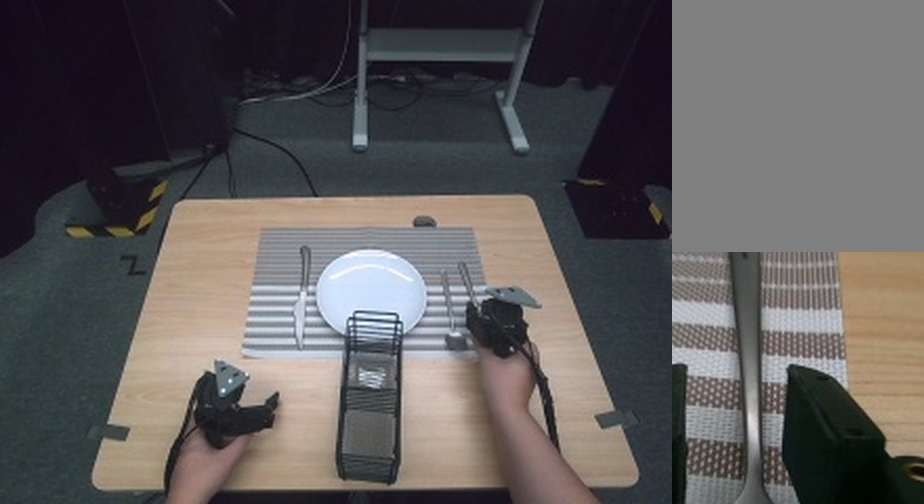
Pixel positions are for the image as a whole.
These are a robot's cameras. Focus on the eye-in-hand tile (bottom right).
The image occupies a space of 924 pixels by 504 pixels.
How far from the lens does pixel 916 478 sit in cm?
7.4

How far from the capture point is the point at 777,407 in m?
0.133

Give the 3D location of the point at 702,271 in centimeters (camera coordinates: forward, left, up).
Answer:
(16.8, 3.7, 4.2)

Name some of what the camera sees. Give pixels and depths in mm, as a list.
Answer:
- steel fork (750, 463): 108 mm

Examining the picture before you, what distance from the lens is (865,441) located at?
0.075 meters

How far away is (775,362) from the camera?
14.6cm

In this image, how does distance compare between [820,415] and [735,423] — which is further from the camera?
[735,423]

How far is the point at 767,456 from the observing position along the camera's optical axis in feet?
0.364

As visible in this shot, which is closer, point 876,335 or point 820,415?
point 820,415

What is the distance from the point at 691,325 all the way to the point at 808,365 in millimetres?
43

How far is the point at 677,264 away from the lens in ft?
0.551

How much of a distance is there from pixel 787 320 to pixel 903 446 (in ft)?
0.188

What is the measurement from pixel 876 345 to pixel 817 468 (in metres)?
0.085

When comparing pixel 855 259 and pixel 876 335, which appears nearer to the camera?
pixel 876 335

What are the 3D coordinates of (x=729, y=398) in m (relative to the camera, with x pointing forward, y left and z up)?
(0.135, 0.022, -0.007)

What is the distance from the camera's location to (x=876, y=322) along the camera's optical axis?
165 mm

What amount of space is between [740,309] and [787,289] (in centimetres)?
2.3

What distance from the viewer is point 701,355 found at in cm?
14.3
